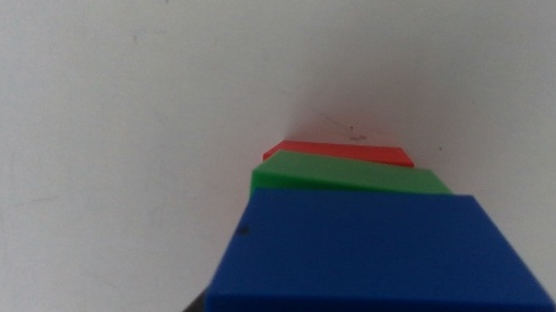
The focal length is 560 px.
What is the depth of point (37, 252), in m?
0.225
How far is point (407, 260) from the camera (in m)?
0.103
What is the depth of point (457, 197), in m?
0.144
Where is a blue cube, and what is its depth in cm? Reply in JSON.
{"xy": [375, 297], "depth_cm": 8.8}
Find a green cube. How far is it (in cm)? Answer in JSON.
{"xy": [349, 176], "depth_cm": 15.5}
